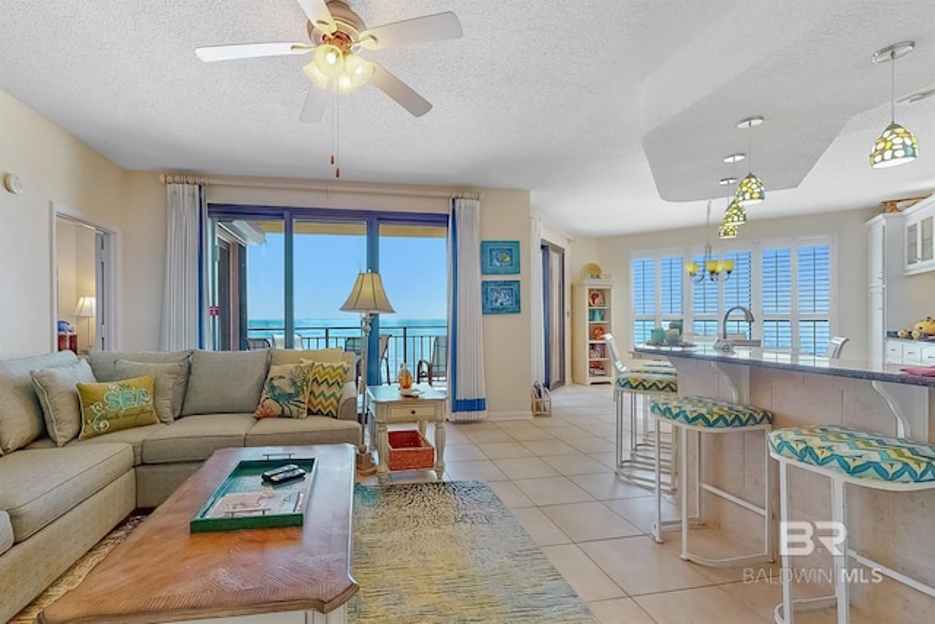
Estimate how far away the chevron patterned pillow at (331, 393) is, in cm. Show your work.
Edge pixels: (329, 362), (330, 417)
True span across the view: about 38.7 cm
Apparent span = sqrt((330 - 329)^2 + (417 - 362)^2) = 55 px
Focal length: about 490 px
Depth = focal length * true span / apparent span = 490 * 38.7 / 55 = 344.8 cm
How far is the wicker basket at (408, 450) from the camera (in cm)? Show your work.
Edge pixels: (388, 450), (434, 450)
True span across the view: about 32.7 cm
Apparent span = 434 - 388 = 46 px
Depth = focal length * true span / apparent span = 490 * 32.7 / 46 = 348.3 cm
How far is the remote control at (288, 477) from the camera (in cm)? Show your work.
Edge pixels: (267, 481), (305, 471)
True span across the view: about 16.5 cm
Apparent span = sqrt((305 - 267)^2 + (481 - 471)^2) = 39 px
Depth = focal length * true span / apparent span = 490 * 16.5 / 39 = 207.3 cm
